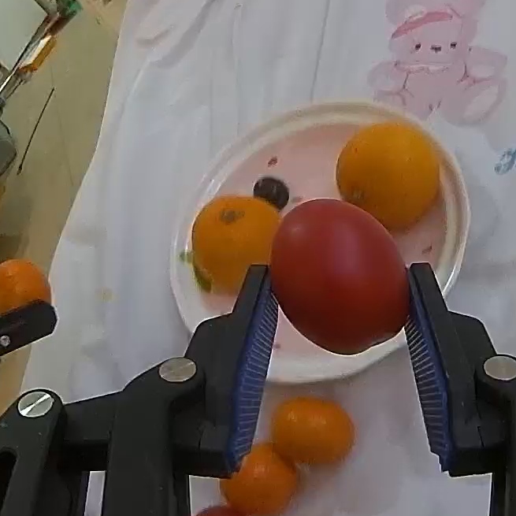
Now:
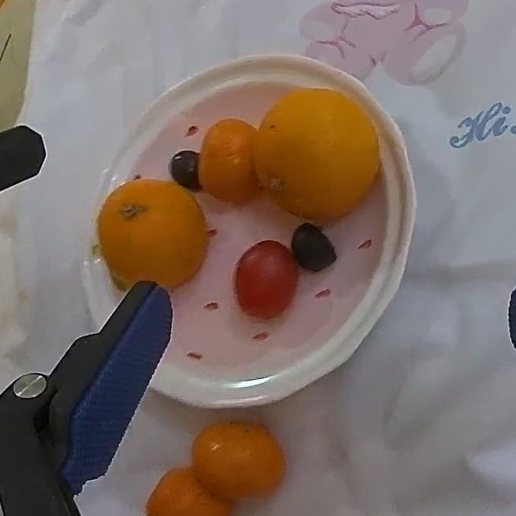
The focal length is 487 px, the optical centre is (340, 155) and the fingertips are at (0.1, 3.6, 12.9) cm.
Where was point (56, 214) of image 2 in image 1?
[142, 229]
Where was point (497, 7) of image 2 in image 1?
out of view
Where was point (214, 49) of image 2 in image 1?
[292, 94]
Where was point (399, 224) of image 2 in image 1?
[456, 232]
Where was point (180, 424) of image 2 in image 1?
[266, 399]
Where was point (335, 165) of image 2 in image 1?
[409, 180]
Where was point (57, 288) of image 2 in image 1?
[141, 292]
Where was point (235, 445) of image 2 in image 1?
[310, 417]
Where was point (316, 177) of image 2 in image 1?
[395, 188]
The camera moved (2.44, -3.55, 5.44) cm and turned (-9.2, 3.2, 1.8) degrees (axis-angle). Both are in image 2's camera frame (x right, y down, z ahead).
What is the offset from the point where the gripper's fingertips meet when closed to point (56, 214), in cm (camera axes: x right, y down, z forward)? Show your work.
In image 1: (142, 229)
Lens distortion: too large to triangulate
Depth by eye: about 29.3 cm
Right of the camera: about -19.6 cm
Down from the camera: about 4.1 cm
From the fingertips = (right, down, depth) - fingertips = (-19.6, 4.1, 29.3) - (0.1, 3.6, 12.9) = (-19.7, 0.5, 16.4) cm
Would the fingertips close on that exact spot? no
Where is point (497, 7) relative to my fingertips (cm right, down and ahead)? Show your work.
In image 1: out of view, so can't triangulate
Depth by eye: about 26.0 cm
Right of the camera: about 9.0 cm
Down from the camera: about -8.5 cm
From the fingertips = (right, down, depth) - fingertips = (9.0, -8.5, 26.0) - (0.1, 3.6, 12.9) = (8.9, -12.1, 13.1) cm
Would the fingertips close on that exact spot? no
